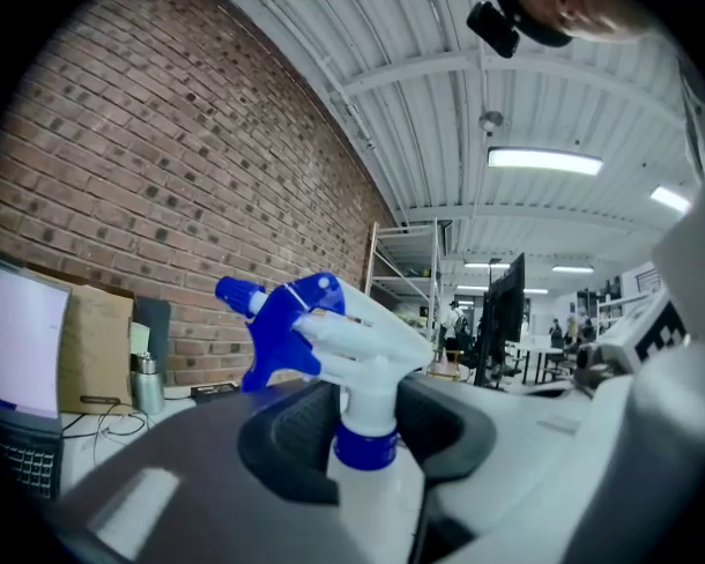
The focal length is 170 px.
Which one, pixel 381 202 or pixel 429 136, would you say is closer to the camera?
pixel 429 136

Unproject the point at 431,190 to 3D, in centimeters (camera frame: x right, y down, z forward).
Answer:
(110.8, -131.0, 217.8)

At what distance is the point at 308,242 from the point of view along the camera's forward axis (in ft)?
3.290

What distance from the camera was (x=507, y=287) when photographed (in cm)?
121.2

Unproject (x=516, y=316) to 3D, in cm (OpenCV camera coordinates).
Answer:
(123.9, 25.3, 100.9)

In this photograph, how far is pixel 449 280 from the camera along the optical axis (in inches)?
154.24

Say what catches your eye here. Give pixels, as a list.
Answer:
- white spray bottle (355, 339)

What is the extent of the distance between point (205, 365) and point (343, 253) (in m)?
1.103

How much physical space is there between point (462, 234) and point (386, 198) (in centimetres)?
202.7

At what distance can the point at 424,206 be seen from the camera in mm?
2570

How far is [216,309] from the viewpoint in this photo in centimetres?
57.6

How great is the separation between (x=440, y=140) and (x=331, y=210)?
4.790ft

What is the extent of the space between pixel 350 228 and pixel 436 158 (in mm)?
1397

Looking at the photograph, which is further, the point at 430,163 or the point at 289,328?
the point at 430,163

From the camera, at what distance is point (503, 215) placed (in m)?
1.985

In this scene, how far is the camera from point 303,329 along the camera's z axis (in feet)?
0.266

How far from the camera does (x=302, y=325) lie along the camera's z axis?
0.266 feet

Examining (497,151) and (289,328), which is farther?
(497,151)
